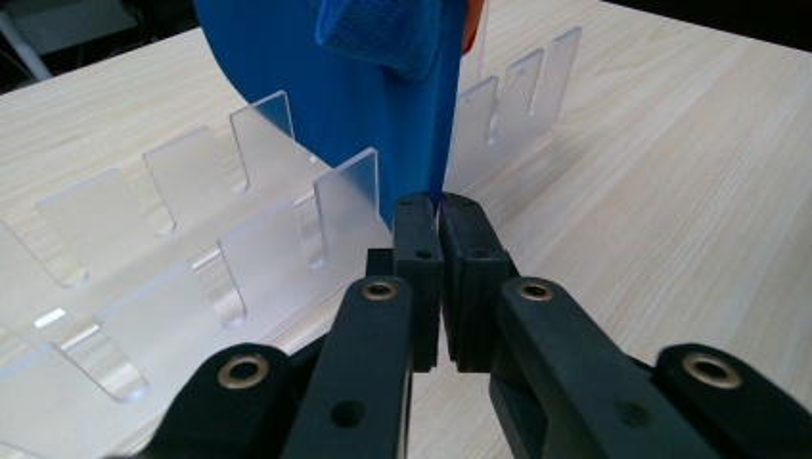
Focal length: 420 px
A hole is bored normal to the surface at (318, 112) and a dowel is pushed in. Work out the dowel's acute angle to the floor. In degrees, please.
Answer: 10 degrees
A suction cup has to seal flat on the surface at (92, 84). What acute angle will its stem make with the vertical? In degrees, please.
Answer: 0 degrees
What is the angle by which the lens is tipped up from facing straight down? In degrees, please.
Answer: 41 degrees
